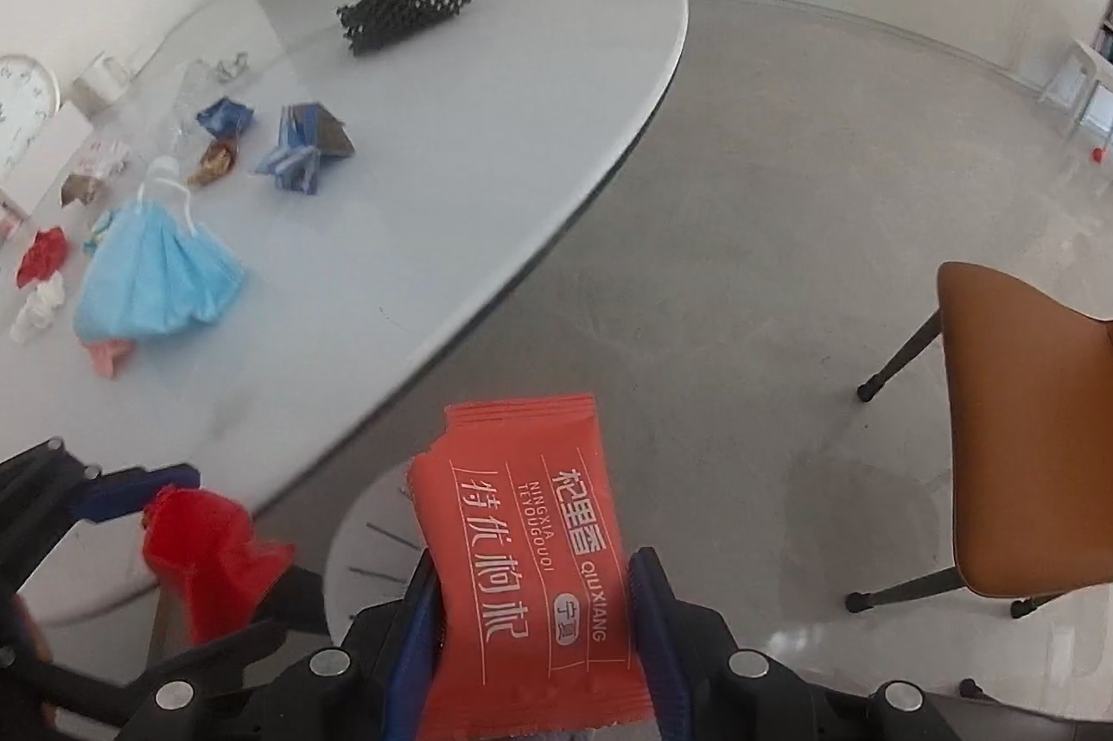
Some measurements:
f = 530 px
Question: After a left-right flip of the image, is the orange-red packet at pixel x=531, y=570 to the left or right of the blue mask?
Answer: Left

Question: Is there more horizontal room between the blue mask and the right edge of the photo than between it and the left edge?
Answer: Yes

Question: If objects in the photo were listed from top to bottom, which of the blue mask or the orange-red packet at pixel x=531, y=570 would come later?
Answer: The orange-red packet

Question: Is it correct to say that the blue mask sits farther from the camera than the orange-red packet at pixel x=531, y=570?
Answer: Yes

